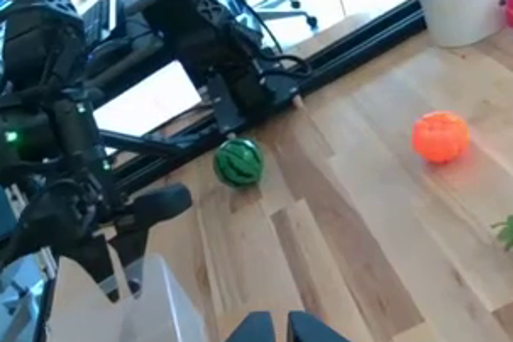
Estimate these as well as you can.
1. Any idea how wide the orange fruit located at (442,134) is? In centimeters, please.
5.3
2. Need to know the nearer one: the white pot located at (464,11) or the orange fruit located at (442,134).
orange fruit
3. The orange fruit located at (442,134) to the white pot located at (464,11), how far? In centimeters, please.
22.3
